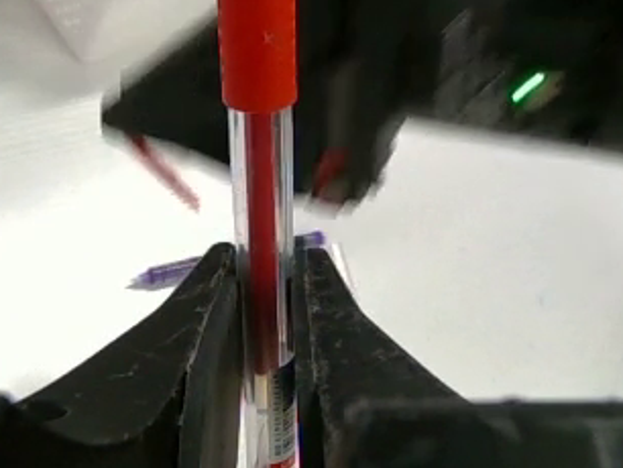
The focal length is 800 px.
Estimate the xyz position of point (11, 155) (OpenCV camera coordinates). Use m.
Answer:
(-0.156, -0.041, 0.408)

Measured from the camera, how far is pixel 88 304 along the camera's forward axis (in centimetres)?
39.3

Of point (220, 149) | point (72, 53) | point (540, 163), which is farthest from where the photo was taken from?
point (540, 163)

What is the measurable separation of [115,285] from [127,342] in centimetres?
31.5

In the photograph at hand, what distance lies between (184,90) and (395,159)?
0.973ft

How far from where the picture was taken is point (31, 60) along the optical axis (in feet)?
1.439

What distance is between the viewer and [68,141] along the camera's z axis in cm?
42.6

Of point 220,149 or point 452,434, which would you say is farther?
point 220,149

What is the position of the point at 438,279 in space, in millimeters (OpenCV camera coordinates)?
(79, 28, 501)

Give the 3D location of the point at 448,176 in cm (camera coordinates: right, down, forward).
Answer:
(9.4, -4.0, 54.7)

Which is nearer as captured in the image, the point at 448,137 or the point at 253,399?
the point at 253,399

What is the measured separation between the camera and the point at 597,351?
0.537m

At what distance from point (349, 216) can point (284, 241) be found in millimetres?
370

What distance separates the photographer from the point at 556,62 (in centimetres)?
20.2

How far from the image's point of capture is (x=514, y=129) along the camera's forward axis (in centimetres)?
21.6

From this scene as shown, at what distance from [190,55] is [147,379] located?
0.174 m

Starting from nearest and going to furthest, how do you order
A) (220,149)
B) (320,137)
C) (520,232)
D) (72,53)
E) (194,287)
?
(194,287) < (320,137) < (220,149) < (72,53) < (520,232)

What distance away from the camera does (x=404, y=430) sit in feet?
0.112

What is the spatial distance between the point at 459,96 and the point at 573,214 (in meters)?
0.404

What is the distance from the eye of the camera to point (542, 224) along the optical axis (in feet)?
1.860

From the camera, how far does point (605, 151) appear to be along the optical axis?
0.702ft

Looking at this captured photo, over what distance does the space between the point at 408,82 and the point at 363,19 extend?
0.022m

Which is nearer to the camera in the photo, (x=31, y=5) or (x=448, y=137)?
(x=31, y=5)
